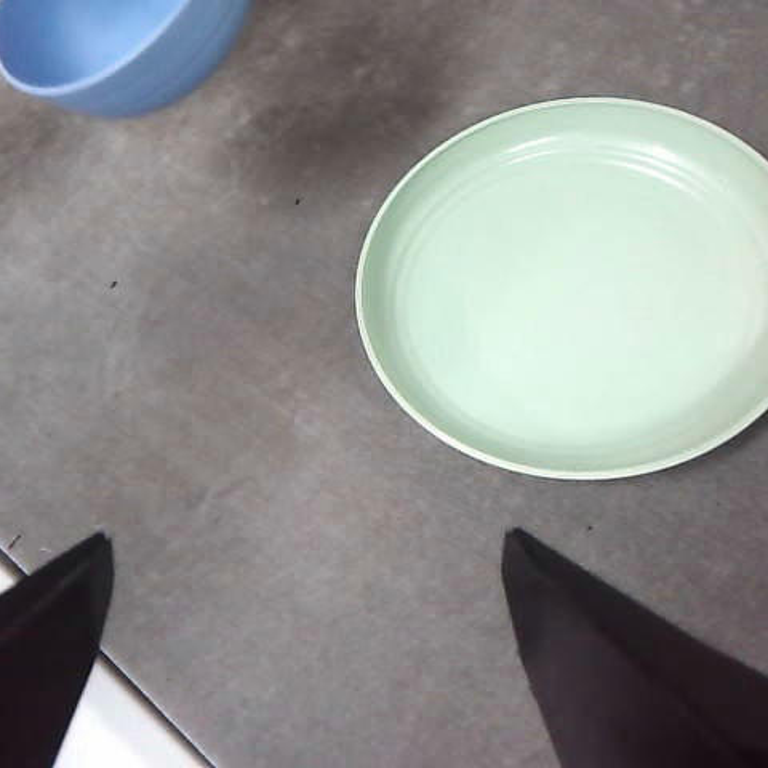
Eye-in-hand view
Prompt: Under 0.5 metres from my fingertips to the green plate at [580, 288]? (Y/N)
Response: Y.

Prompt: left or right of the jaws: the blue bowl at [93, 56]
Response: Left.

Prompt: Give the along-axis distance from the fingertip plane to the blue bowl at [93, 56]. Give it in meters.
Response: 0.302 metres.

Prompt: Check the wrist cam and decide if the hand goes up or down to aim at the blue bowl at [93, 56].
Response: Up.

